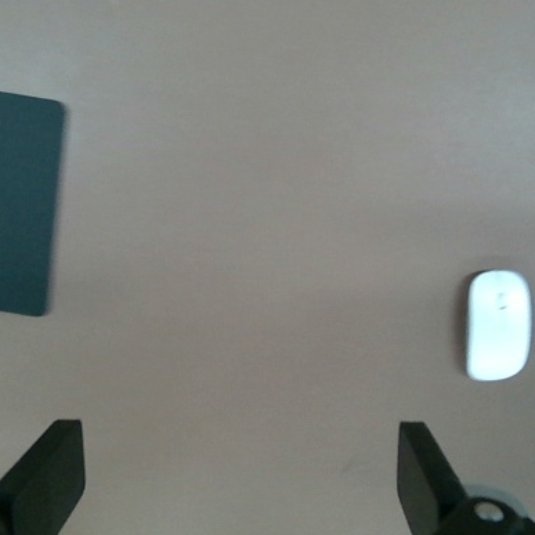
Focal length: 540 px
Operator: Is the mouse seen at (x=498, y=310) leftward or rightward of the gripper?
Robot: Right
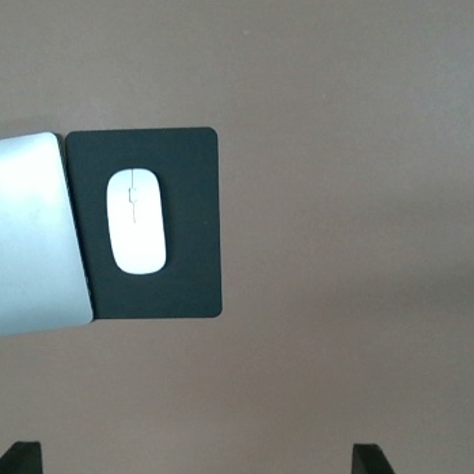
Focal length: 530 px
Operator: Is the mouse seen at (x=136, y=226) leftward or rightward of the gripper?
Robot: Left
